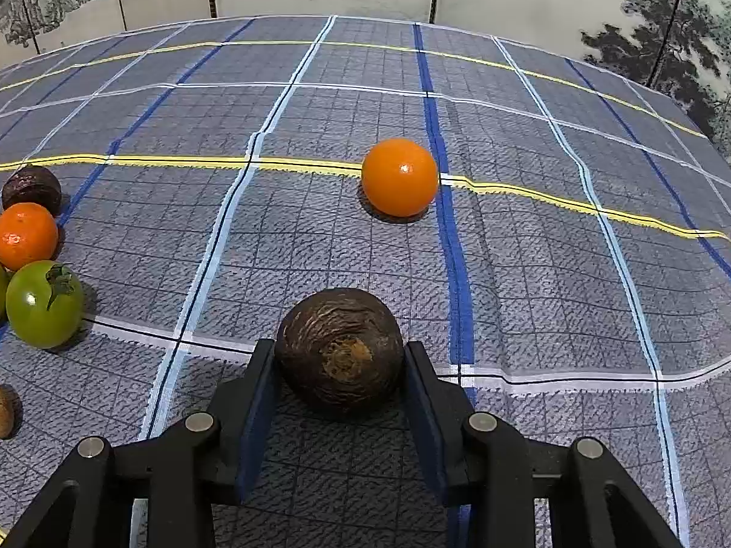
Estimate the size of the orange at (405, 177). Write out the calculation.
Real size ≈ 3.4 cm
Opposite edges: (361, 177), (439, 177)
Size in the image = 439 - 361 = 78 px
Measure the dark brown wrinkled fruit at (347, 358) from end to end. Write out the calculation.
Real size ≈ 4.0 cm
Opposite edges: (301, 300), (382, 401)
Size in the image = √((382 - 301)² + (401 - 300)²) = 129 px
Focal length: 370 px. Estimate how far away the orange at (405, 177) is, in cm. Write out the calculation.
Distance = focal length · real size / size in the image = 370 · 3.4 / 78 = 16.1 cm
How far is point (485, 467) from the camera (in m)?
0.062
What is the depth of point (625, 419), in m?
0.104
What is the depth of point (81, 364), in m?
0.120
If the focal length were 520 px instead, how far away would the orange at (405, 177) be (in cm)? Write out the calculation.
Distance = focal length · real size / size in the image = 520 · 3.4 / 78 = 22.7 cm
